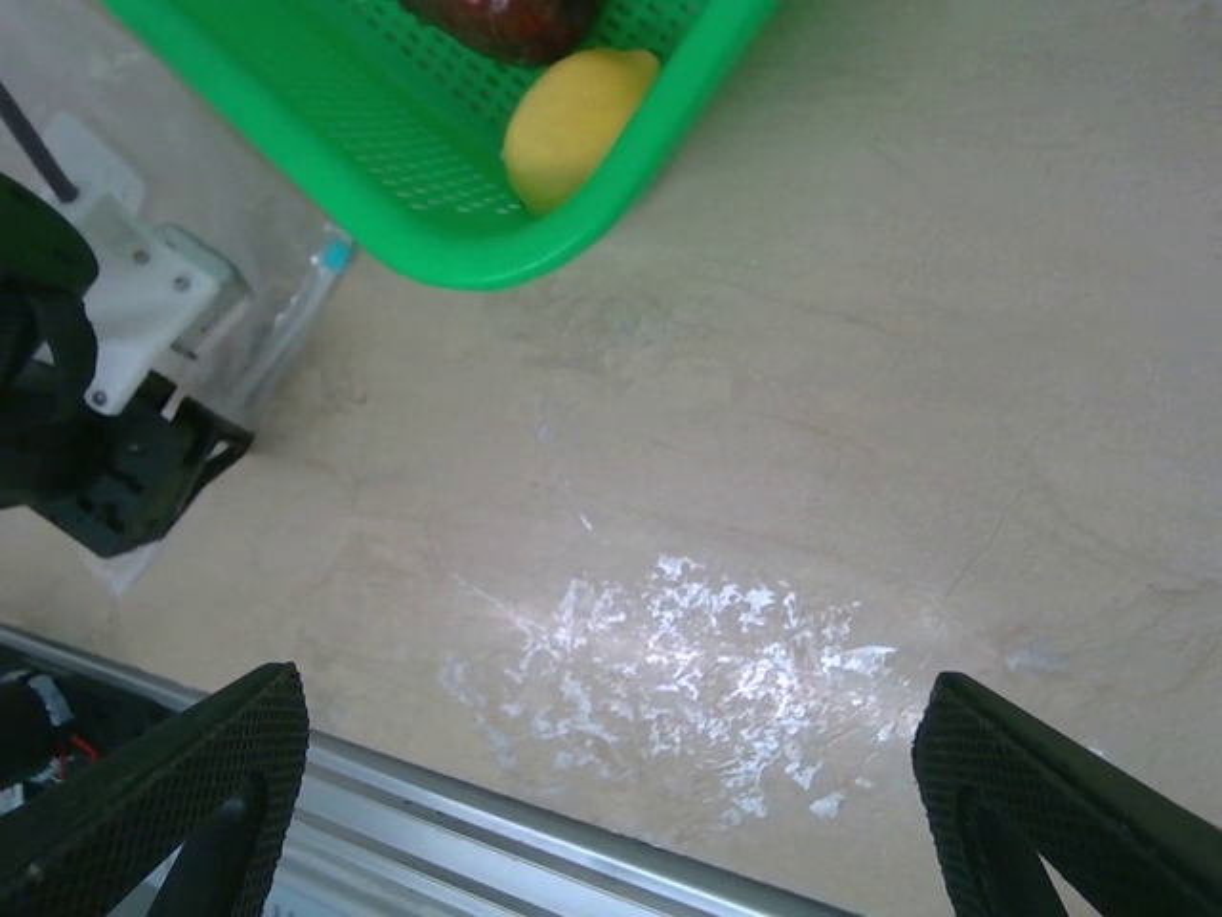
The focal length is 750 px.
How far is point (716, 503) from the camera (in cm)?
30.9
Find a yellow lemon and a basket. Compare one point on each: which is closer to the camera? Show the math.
Yellow lemon: at (575, 113), depth ≈ 26.4 cm
Basket: at (367, 104), depth ≈ 30.7 cm
Depths: 26.4 < 30.7
Closer to the camera: yellow lemon
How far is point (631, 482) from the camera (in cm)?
32.2
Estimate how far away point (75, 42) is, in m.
0.42
